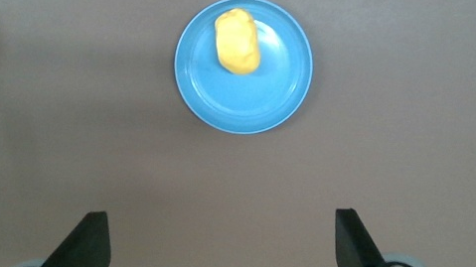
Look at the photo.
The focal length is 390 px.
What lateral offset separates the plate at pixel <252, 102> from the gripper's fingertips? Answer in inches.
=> right: 0.9 in
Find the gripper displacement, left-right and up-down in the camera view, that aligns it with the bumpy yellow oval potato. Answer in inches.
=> right: 0.0 in and up: 2.6 in
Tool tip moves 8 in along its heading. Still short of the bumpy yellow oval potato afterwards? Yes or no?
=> yes
